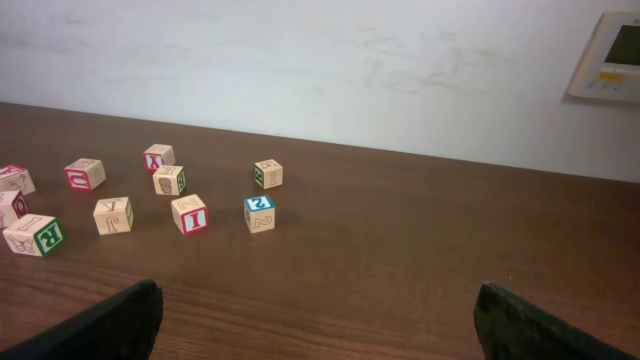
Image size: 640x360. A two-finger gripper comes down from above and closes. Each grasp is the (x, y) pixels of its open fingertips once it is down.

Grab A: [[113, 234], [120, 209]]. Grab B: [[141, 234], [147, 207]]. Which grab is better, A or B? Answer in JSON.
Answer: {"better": "A", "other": "slips"}

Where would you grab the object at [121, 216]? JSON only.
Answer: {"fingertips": [[89, 226], [142, 218]]}

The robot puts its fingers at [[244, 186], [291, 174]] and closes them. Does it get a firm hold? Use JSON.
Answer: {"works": true}

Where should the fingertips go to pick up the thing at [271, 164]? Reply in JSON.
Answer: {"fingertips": [[252, 183], [283, 175]]}

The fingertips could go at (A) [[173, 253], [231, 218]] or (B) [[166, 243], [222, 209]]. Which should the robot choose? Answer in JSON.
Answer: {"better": "B", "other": "slips"}

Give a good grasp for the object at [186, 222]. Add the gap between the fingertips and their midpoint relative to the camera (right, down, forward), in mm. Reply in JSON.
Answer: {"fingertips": [[167, 228], [211, 213]], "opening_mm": 53, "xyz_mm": [-150, 49, 382]}

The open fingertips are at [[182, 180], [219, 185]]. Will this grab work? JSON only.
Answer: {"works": false, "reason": "finger_hits_object"}

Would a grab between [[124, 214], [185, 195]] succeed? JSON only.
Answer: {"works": false, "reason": "slips"}

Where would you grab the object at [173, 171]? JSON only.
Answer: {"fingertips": [[151, 185], [190, 188]]}

